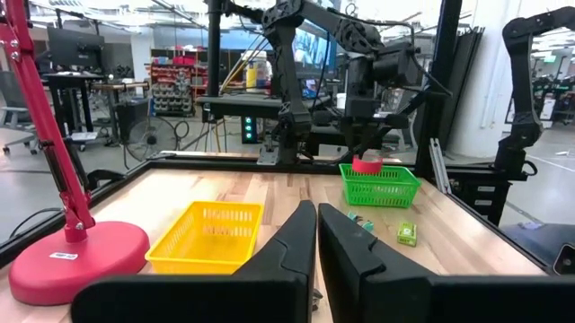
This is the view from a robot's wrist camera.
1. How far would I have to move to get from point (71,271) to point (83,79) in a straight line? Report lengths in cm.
About 370.0 cm.
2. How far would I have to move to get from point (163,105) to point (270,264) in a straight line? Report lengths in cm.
About 451.0 cm.
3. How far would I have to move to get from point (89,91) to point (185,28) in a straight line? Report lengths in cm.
About 155.7 cm.
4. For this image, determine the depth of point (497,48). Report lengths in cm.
About 304.2 cm.
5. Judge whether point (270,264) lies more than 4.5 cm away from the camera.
Yes.
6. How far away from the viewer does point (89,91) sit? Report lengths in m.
About 3.399 m.
